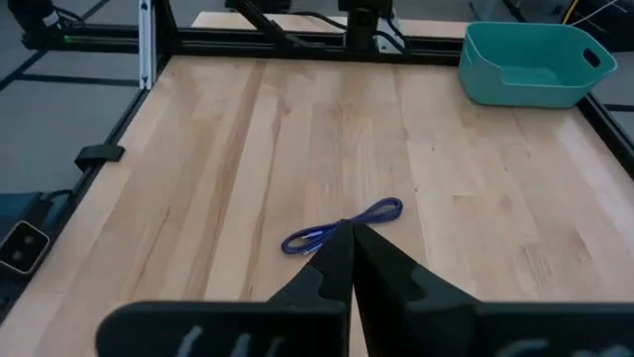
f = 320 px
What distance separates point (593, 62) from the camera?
19.7 in.
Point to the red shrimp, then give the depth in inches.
No red shrimp visible.
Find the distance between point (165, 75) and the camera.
22.6 in.
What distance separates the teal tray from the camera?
23.0 in.
